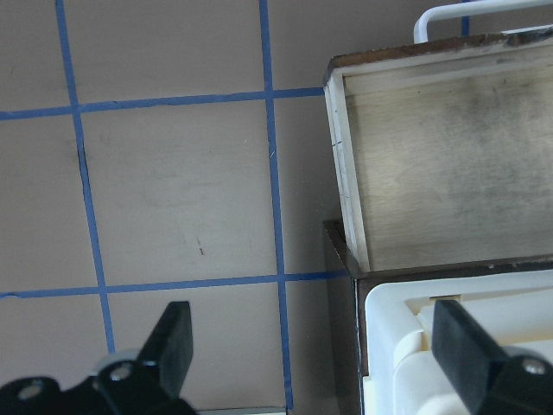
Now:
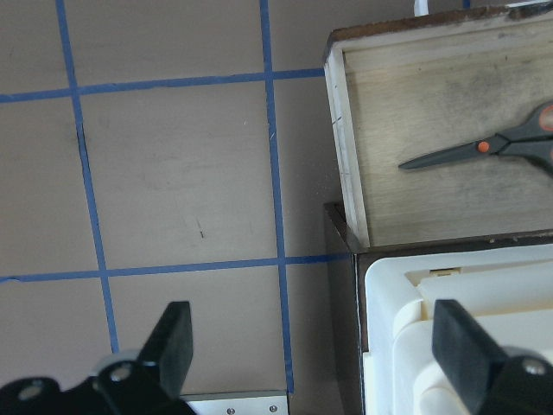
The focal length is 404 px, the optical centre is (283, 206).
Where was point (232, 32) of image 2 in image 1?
[232, 51]
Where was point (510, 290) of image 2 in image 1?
[509, 319]
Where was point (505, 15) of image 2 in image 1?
[503, 42]
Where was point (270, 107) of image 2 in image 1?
[270, 125]
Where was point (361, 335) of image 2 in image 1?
[361, 359]
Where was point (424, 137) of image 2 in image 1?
[424, 159]
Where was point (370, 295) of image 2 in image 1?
[370, 321]
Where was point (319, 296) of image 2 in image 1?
[318, 313]
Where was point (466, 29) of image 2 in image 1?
[465, 55]
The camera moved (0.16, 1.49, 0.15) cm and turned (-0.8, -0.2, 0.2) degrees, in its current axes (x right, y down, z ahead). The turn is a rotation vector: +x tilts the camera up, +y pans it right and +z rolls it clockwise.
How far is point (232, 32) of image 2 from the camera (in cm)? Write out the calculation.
Same point in image 1: (232, 51)
Lens distortion: small
Without the rotation = (232, 51) rotated by (0.8, 0.2, -0.2) degrees = (233, 45)
Disparity in y = 45 - 32 = 13 px
Pixels from centre = 45 - 206 = -161 px
Depth = (focal length * move down - pixels from centre * move ahead) / disparity = (404 * 1.49 - (-161) * 0.15) / 13 = (601.96 - (-24.15)) / 13 = 626.11 / 13 = 48.2 cm
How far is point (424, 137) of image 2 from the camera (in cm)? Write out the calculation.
Same point in image 1: (424, 159)
Lens distortion: small
Without the rotation = (424, 159) rotated by (0.8, 0.2, -0.2) degrees = (426, 153)
Disparity in y = 153 - 137 = 16 px
Pixels from centre = 153 - 206 = -53 px
Depth = (focal length * move down - pixels from centre * move ahead) / disparity = (404 * 1.49 - (-53) * 0.15) / 16 = (601.96 - (-7.95)) / 16 = 609.91 / 16 = 38.1 cm
